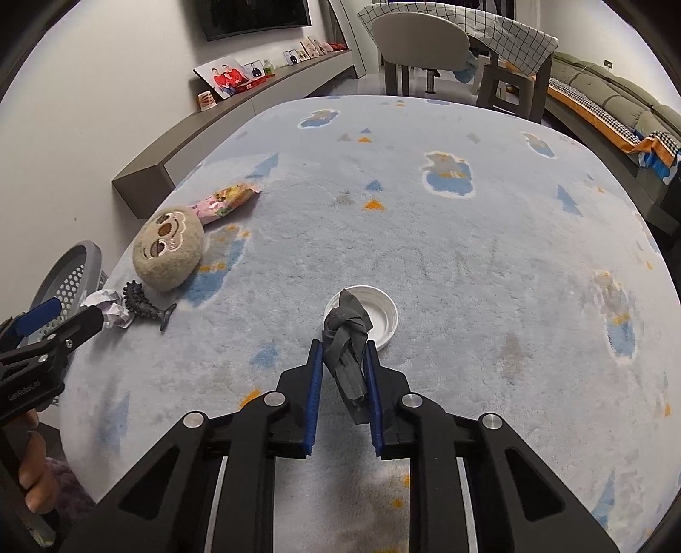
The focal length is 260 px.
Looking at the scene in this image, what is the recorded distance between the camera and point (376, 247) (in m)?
0.184

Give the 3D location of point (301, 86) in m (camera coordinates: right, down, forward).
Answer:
(-0.238, -1.211, 1.193)

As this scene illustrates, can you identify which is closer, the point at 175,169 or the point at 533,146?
the point at 533,146

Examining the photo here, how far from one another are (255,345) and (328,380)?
51mm

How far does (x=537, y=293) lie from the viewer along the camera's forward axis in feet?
0.484

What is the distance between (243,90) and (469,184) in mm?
1202

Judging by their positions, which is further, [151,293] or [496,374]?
[151,293]

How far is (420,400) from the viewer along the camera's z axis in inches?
2.93

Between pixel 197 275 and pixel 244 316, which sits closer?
pixel 244 316

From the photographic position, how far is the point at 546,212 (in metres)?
0.190

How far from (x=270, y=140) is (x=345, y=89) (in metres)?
2.372

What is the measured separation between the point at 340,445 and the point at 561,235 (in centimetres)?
24.7

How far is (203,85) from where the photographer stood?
0.825m

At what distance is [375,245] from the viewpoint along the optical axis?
0.609 feet

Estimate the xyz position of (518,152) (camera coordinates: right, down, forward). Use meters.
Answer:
(0.238, -0.186, 0.256)

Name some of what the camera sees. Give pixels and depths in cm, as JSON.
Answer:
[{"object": "grey wad", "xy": [346, 340], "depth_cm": 11.2}, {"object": "white lid", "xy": [382, 313], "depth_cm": 15.1}]

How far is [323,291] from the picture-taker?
168 mm

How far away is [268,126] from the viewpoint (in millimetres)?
356
